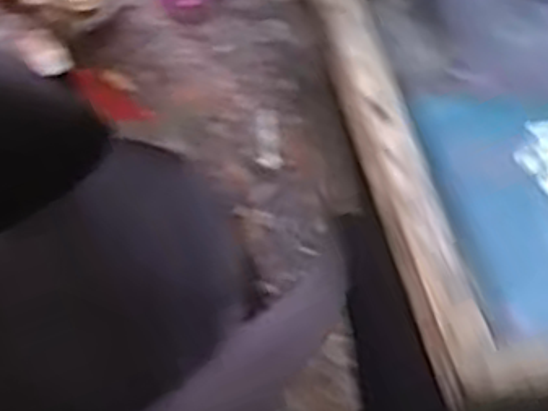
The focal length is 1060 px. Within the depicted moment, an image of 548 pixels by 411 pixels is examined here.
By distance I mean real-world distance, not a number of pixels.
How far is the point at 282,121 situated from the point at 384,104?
0.177 meters

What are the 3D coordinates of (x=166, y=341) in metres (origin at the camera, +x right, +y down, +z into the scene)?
(-0.081, 0.103, 0.792)

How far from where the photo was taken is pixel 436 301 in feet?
2.244

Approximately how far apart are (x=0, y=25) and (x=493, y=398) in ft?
1.921

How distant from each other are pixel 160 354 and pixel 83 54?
1.052ft

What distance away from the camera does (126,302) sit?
0.769 metres

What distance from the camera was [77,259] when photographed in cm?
75.2

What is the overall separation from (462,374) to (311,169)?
349 millimetres

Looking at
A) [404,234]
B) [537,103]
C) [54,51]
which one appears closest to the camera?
[404,234]

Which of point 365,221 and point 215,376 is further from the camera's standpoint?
point 365,221

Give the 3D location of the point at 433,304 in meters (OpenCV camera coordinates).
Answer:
(0.101, 0.063, 0.682)

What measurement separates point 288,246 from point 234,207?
5.8 centimetres

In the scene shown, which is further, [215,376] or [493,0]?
[493,0]

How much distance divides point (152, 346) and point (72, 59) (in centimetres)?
31.3

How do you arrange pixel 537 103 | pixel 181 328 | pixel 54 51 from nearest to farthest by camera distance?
pixel 181 328
pixel 537 103
pixel 54 51

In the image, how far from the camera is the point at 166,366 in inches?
31.60

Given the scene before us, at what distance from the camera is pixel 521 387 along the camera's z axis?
25.06 inches

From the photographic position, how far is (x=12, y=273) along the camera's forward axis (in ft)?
2.487

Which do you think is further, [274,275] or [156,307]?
[274,275]

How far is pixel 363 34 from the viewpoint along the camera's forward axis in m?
0.876

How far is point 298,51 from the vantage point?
1012 mm

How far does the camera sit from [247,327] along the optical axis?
812 millimetres

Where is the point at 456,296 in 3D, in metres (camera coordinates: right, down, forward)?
(0.116, 0.058, 0.687)
